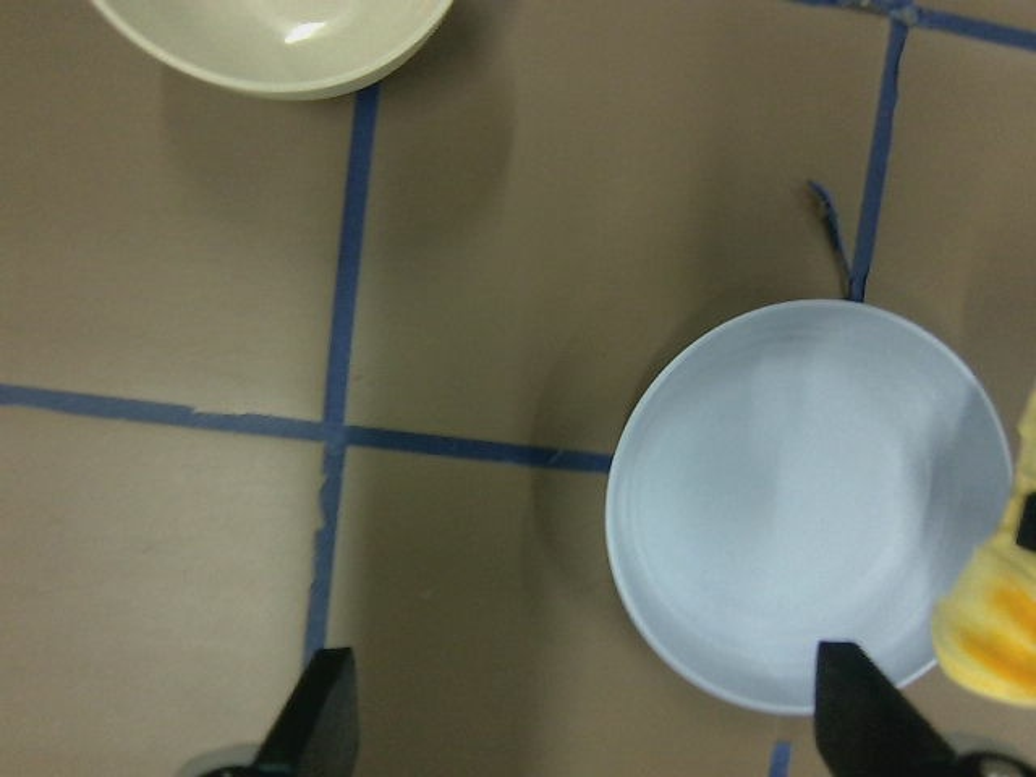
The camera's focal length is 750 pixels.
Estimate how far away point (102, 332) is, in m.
0.34
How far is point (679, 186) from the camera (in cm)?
35.8
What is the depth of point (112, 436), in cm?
34.0
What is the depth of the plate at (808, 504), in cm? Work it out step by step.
Physical size: about 19.5 cm
Edges: (712, 693), (885, 311)
Apparent size = sqrt((885 - 712)^2 + (693 - 311)^2) = 419 px
Distance from the camera = focal length * physical size / apparent size = 750 * 19.5 / 419 = 34.9 cm
